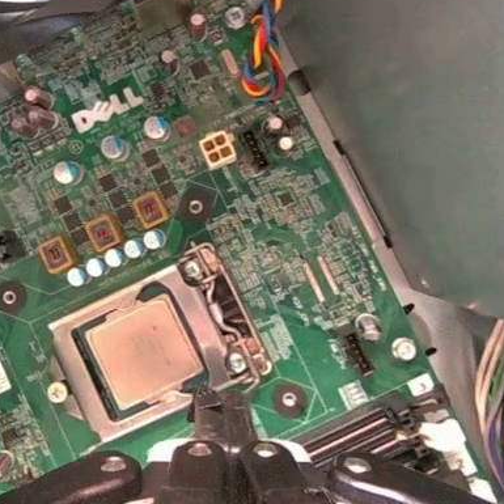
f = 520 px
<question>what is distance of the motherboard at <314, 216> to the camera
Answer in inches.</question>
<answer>Approximately 7.4 inches.</answer>
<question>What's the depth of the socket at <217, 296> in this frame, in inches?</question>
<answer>The socket at <217, 296> sits about 7.2 inches away.</answer>
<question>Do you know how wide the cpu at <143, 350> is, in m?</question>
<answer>Around 0.032 metres, I'd say.</answer>
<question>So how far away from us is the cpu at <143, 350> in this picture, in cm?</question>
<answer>18.0 centimetres from the camera.</answer>
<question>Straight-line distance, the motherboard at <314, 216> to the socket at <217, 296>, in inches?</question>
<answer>approx 1.8 inches</answer>
